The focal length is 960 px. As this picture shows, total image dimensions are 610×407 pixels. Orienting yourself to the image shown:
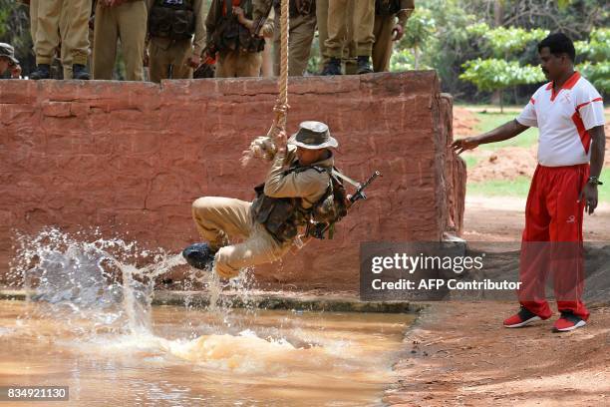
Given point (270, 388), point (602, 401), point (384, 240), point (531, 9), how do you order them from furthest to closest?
point (531, 9) > point (384, 240) > point (270, 388) > point (602, 401)

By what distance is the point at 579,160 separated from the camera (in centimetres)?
705

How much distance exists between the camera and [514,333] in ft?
24.0

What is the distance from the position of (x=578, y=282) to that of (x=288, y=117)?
3.47 m

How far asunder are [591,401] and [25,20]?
21294 mm

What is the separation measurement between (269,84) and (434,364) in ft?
12.8

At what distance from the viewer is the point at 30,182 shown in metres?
9.91

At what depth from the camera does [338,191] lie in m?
6.94

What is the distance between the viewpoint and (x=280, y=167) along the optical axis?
6.81 m

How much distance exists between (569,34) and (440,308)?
34.0 meters

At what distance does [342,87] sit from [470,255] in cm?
208

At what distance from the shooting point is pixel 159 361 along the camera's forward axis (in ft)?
22.2

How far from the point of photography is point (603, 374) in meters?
5.58

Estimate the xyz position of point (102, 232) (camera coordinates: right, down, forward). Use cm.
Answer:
(-207, 30, 980)

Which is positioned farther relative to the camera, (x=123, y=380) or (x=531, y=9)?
(x=531, y=9)

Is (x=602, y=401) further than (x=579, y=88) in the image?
No

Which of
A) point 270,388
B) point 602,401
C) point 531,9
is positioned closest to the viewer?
point 602,401

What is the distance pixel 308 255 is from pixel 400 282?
95 centimetres

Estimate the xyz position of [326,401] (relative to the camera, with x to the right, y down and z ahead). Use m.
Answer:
(0.13, 1.17, 5.69)

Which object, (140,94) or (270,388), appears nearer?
(270,388)

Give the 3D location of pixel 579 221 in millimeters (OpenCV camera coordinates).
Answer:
(2035, 137, 7117)

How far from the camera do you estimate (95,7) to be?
10227 mm

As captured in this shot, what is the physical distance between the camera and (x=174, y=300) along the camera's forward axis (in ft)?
30.3
